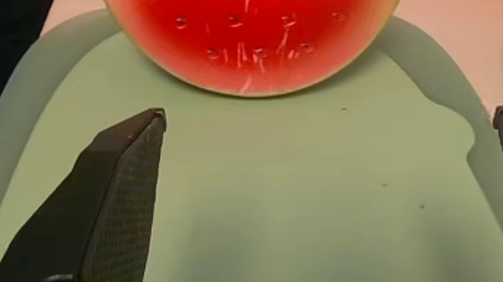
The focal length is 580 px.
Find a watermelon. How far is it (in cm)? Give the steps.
Position in the image: (240, 27)
Endpoints: (124, 29), (386, 22)
Apparent span = sqrt((386 - 124)^2 + (29 - 22)^2) = 262 px
Physical span: about 11.7 cm
Depth = focal length * physical span / apparent span = 580 * 11.7 / 262 = 25.9 cm
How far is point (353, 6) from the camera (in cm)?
26.1
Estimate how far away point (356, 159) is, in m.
0.249
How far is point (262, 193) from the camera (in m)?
0.232
